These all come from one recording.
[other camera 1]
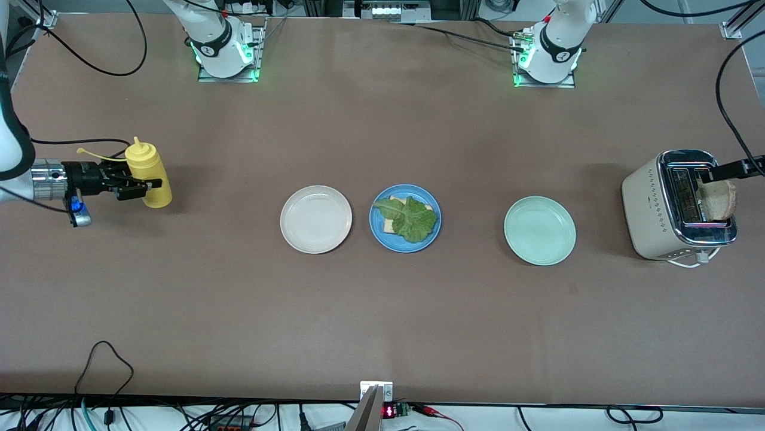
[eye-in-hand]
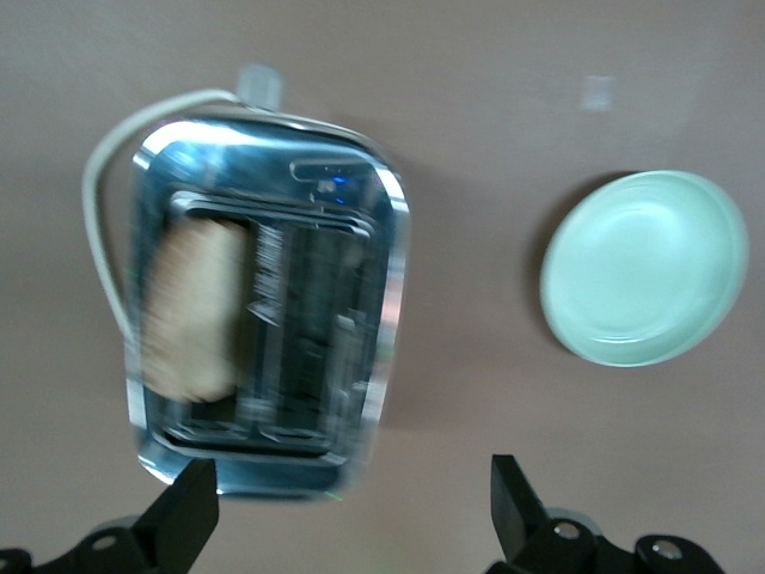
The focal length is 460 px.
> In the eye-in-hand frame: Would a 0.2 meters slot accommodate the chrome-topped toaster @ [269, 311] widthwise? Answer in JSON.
{"result": true}
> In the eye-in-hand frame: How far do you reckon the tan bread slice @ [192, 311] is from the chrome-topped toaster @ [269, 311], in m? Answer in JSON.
{"result_m": 0.05}
